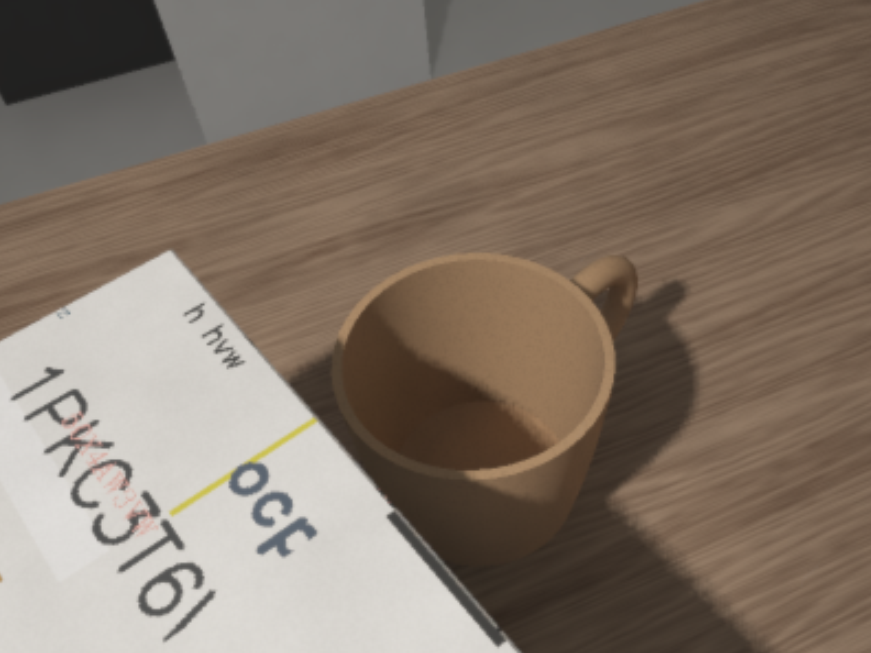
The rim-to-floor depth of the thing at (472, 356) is 7.0 cm.
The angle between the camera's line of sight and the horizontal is 50°.
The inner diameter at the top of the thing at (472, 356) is 7.7 cm.
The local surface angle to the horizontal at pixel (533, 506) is 85°.
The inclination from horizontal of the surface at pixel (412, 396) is 83°.
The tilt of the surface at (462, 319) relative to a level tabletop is 85°.
